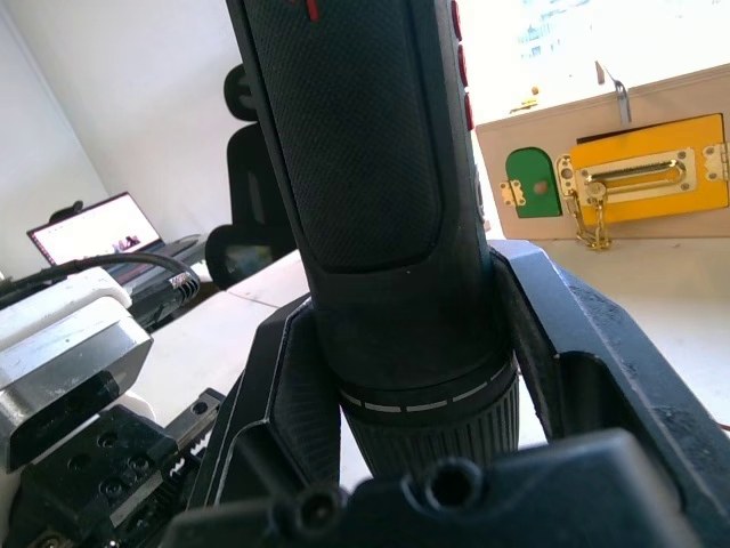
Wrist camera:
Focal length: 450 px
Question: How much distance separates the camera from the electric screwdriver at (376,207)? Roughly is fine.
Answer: around 0.07 m

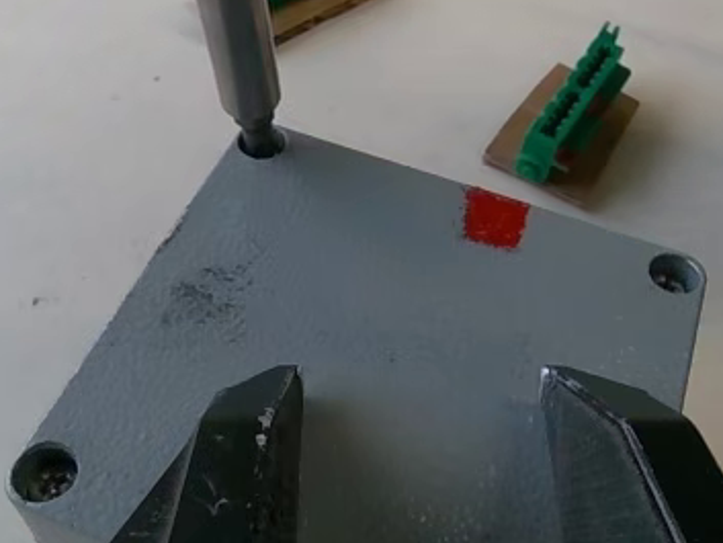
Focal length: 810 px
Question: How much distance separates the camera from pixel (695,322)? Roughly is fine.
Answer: around 0.11 m

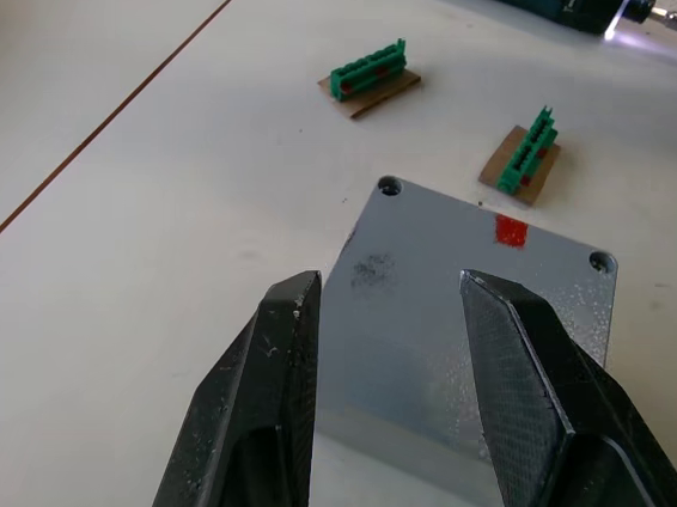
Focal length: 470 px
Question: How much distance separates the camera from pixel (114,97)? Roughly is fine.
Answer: around 0.25 m

